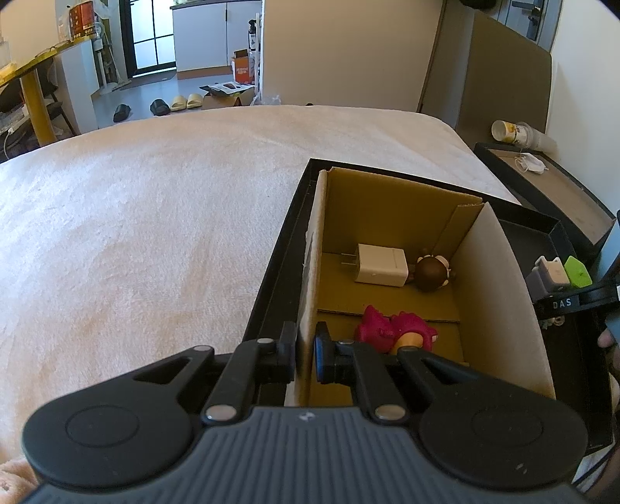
Need to know the nearer one: the spot at (155,245) or the spot at (117,71). Answer: The spot at (155,245) is closest.
Depth estimate for the spot at (191,204), please. Answer: 33.6 centimetres from the camera.
In this picture, how far from the camera is the spot at (141,138)? Answer: Close to 45.7 centimetres.
Need to know the nearer one: the spot at (91,252) or the spot at (501,388). Answer: Looks like the spot at (501,388).
